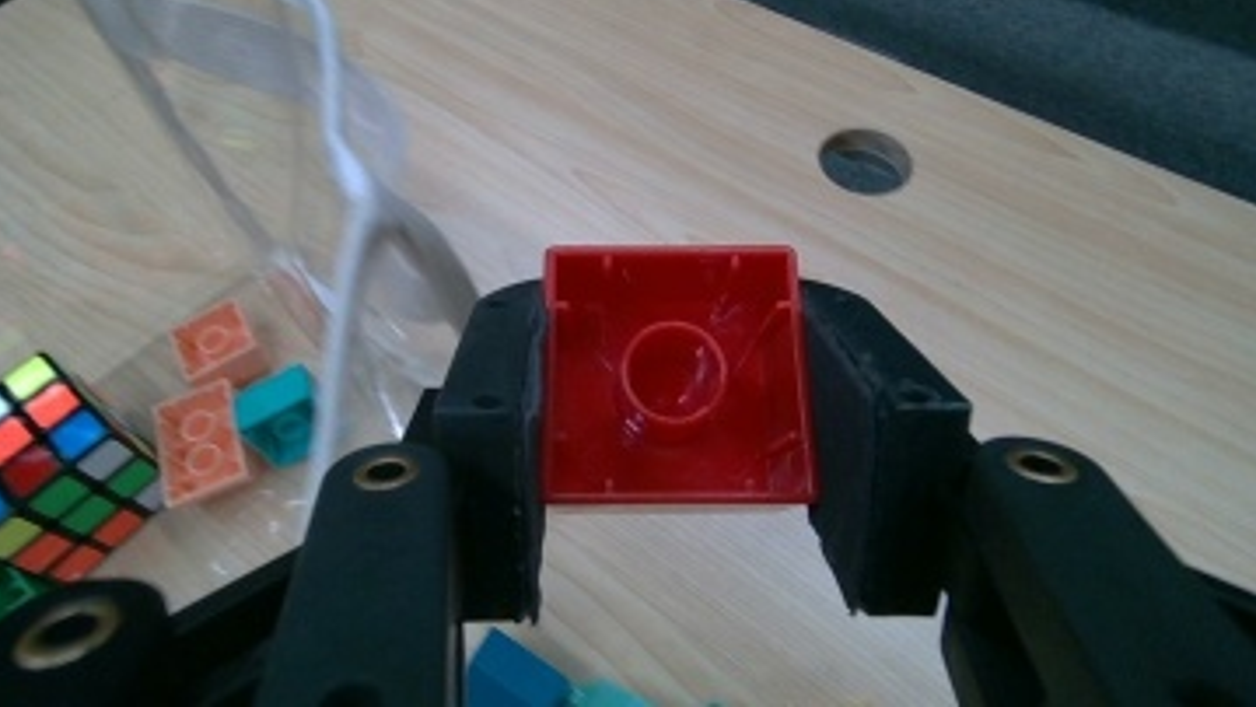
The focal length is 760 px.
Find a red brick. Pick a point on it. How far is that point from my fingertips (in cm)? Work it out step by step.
Where the fingertips would meet: pixel (660, 346), depth ≈ 11.2 cm
Red brick: pixel (676, 376), depth ≈ 9.7 cm
Forward = object depth - fingertip depth = 9.7 - 11.2 = -1.5 cm
Right of the fingertips ≈ 0.1 cm
Down from the fingertips ≈ 0.3 cm
Total distance = sqrt(forward^2 + right^2 + down^2) = sqrt((-1.5)^2 + 0.1^2 + 0.3^2) = 1.5 cm
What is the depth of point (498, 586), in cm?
7.6
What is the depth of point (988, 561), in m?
0.065
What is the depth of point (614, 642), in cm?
27.8
